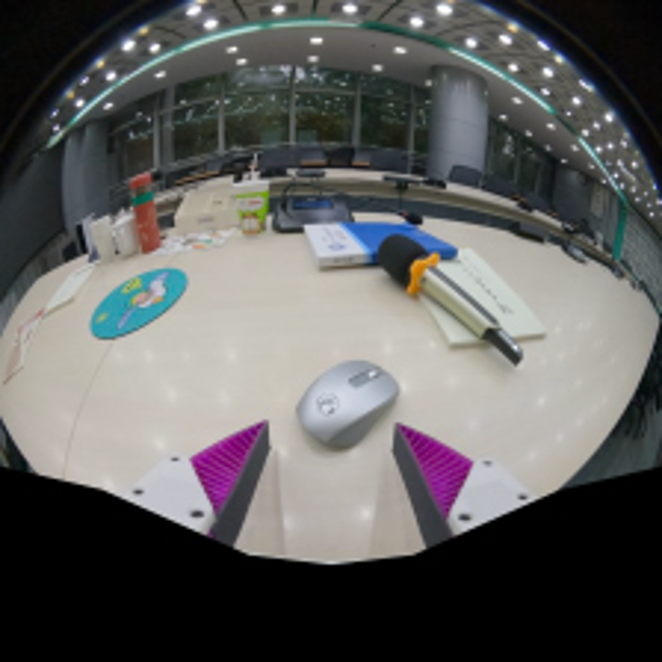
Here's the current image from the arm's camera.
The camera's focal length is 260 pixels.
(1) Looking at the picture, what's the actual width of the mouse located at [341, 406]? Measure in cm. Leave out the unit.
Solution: 6.0
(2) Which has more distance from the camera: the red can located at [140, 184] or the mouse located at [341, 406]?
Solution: red can
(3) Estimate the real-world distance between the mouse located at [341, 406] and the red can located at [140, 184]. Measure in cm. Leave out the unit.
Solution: 69.3
